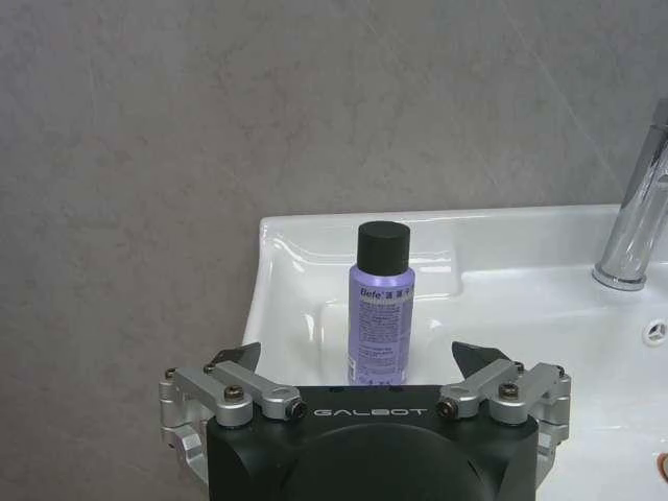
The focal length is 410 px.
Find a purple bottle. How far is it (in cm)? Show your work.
Position in the image: (381, 276)
Endpoints: (349, 303), (412, 303)
Apparent size = 412 - 349 = 63 px
Physical size ≈ 4.2 cm
Depth = focal length · physical size / apparent size = 410 · 4.2 / 63 = 27.3 cm
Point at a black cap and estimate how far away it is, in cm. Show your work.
Position in the image: (383, 240)
Endpoints: (381, 275), (384, 222)
Apparent size = √((384 - 381)² + (275 - 222)²) = 53 px
Physical size ≈ 3.6 cm
Depth = focal length · physical size / apparent size = 410 · 3.6 / 53 = 27.8 cm
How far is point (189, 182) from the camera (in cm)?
44.1
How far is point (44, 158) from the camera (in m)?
0.420
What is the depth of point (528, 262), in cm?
48.3
